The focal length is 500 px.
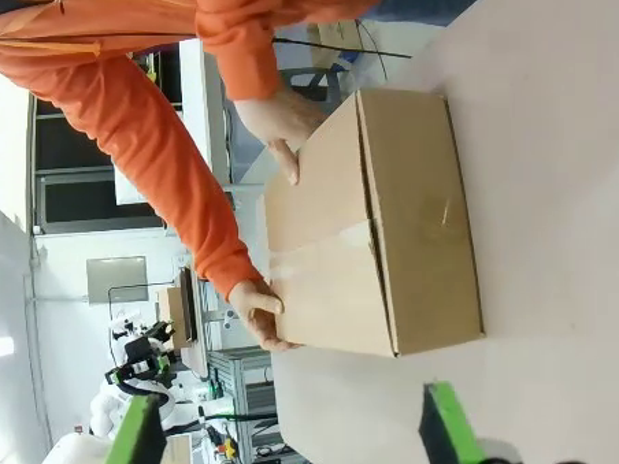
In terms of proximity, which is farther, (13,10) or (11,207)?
(11,207)

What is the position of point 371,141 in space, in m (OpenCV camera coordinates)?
(0.057, -0.082, 0.441)

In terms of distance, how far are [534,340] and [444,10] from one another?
0.523 metres

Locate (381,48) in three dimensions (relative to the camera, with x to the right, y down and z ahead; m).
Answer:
(0.342, -0.852, 2.186)

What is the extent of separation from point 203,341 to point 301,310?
182.0 centimetres

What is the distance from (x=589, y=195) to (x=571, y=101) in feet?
0.239

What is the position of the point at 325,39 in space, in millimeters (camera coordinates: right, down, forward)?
(87, -934, 2277)

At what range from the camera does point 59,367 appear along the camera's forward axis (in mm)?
4787

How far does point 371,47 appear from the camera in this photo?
2264 mm

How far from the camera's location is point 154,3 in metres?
0.521

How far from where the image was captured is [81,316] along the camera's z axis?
16.277 ft

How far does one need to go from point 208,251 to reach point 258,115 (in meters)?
0.290

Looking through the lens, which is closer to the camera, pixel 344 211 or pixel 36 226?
pixel 344 211

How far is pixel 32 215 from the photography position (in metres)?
4.860

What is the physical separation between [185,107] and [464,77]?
6.276ft

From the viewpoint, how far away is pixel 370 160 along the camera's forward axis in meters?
0.439

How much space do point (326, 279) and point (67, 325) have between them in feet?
17.020

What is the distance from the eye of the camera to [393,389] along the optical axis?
620 mm

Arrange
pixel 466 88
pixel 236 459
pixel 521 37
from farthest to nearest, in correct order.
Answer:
pixel 236 459 → pixel 466 88 → pixel 521 37

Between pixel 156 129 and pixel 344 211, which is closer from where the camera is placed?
pixel 344 211

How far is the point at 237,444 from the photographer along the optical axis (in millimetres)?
2258

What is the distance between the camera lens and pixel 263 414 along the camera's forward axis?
2.292m

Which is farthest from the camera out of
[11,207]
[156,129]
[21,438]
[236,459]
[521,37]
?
[11,207]
